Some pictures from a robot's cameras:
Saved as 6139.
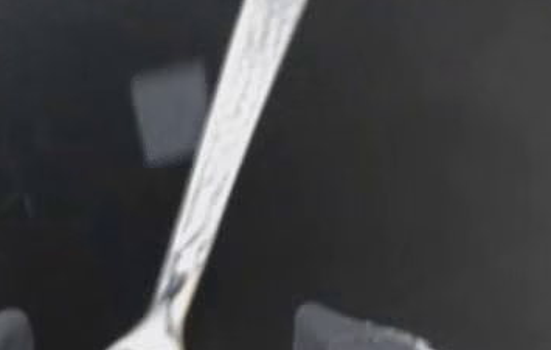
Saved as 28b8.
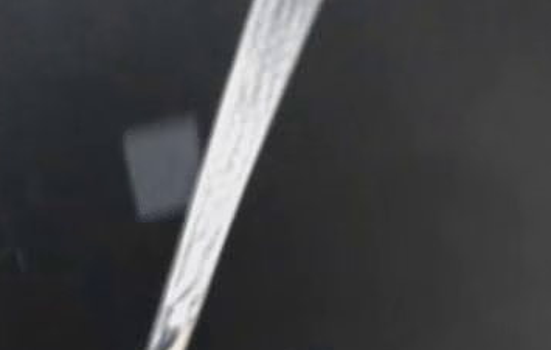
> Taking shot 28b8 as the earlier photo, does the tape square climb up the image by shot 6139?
yes
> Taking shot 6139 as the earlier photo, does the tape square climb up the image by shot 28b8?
no
